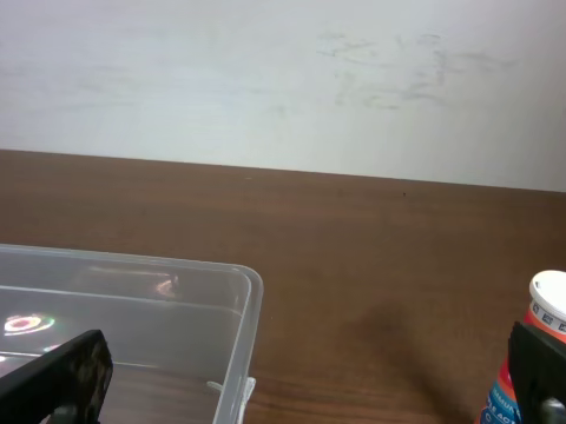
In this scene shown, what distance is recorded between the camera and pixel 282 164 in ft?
2.086

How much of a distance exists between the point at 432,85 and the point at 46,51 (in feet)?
1.915

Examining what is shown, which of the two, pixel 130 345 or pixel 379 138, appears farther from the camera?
pixel 379 138

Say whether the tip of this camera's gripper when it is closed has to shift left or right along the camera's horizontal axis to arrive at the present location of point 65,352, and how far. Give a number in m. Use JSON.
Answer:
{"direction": "left", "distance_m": 0.046}

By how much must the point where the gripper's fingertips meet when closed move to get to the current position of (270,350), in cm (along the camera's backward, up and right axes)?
(-21.7, -7.8, -1.2)

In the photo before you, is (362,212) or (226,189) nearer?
(362,212)

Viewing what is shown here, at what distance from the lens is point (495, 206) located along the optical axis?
0.535 m

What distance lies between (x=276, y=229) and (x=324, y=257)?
0.079 meters

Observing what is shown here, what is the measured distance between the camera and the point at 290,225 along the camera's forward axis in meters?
0.483

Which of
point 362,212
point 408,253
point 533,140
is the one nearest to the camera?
point 408,253

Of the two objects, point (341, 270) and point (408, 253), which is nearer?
point (341, 270)

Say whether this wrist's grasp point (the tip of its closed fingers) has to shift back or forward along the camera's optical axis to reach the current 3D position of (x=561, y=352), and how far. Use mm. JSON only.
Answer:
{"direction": "back", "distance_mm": 25}

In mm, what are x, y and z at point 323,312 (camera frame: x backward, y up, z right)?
(-350, -92, 38)

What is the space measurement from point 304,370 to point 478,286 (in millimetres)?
208

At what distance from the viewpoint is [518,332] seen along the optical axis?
3.36 inches

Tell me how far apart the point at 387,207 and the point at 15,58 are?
612mm

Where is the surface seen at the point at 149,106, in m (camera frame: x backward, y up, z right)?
(-0.616, 0.169, -0.213)

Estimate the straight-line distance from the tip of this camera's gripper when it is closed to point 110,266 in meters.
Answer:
0.192

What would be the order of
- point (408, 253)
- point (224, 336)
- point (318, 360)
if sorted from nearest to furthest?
point (224, 336)
point (318, 360)
point (408, 253)

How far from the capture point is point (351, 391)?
0.920 ft

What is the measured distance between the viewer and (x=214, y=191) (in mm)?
561

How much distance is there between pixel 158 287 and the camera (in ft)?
0.828

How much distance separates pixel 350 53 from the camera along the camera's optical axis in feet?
1.771

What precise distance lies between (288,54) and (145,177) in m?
0.284

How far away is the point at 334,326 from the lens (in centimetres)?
33.5

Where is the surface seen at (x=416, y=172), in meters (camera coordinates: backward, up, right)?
(-0.608, 0.064, 0.215)

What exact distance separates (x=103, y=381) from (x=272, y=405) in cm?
20.9
